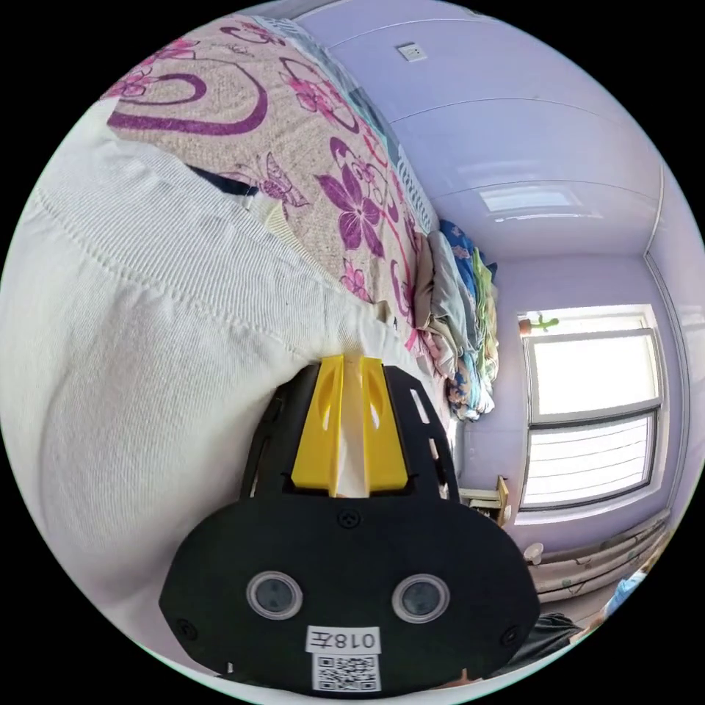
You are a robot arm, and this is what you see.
Is the surface at (475, 228) more remote from the camera than the surface at (369, 175)?
A. No
B. Yes
B
Can you tell me which is farther away, the surface at (499, 276) or the surface at (515, 501)?
A. the surface at (499, 276)
B. the surface at (515, 501)
A
Which one is deeper in the image, the surface at (484, 418) or the surface at (382, 517)?
A. the surface at (382, 517)
B. the surface at (484, 418)
B
